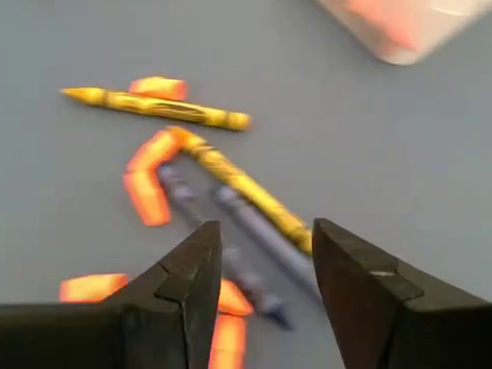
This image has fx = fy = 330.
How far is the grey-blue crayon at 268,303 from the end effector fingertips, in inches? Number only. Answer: 2
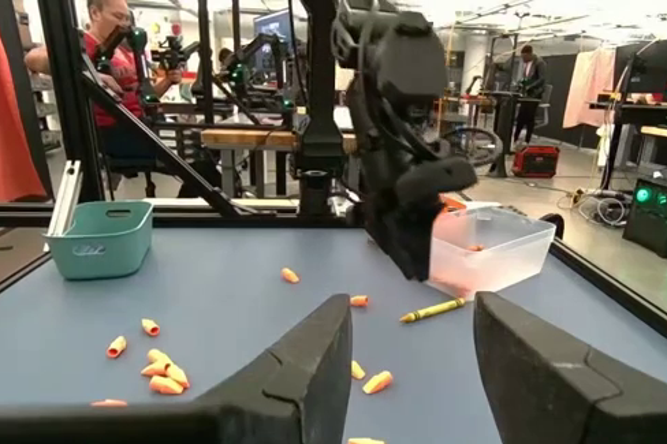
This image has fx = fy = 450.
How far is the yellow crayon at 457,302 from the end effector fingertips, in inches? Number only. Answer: 16
